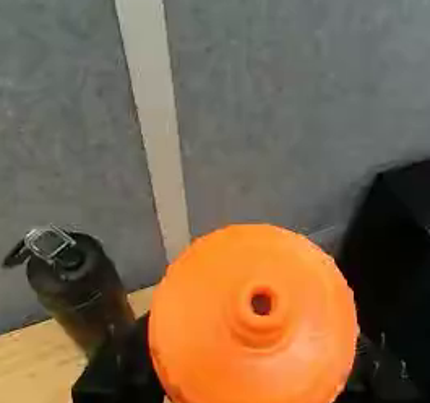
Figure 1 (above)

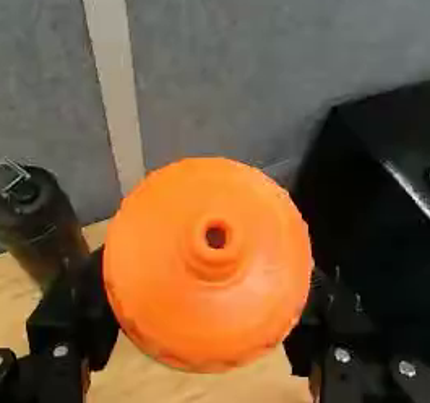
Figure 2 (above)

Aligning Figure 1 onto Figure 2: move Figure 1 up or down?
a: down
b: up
b
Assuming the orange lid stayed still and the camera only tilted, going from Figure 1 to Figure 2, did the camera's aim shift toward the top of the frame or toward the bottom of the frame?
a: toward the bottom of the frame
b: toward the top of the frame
a
